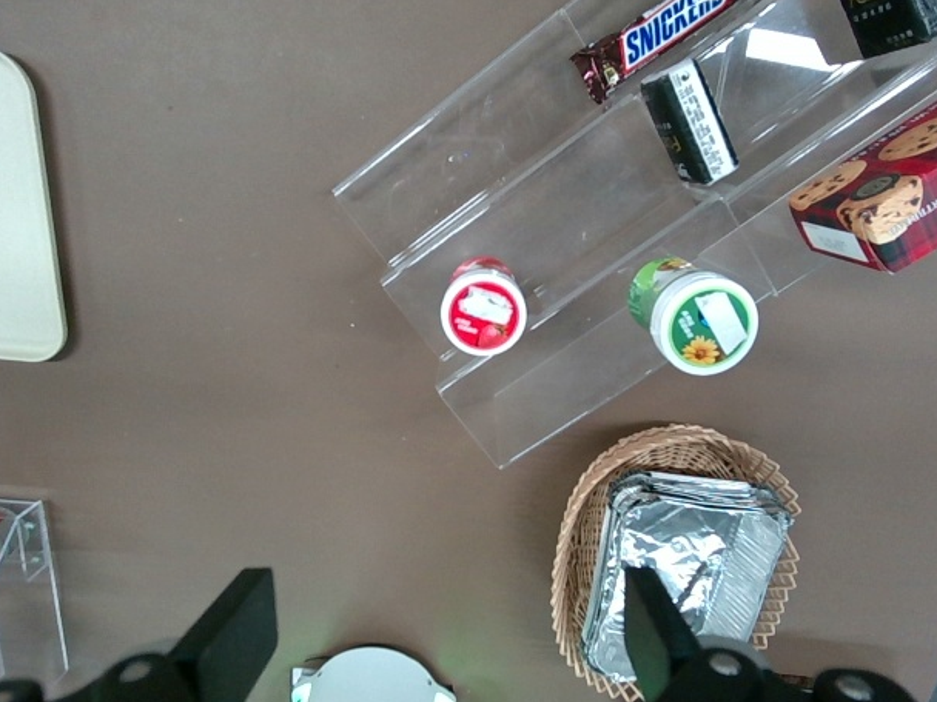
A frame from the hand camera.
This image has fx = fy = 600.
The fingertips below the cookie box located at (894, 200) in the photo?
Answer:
yes
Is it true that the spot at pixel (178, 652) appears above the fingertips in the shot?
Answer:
no
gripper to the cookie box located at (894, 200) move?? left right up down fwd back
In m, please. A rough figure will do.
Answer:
0.21 to the right; 0.12 up; 0.16 forward
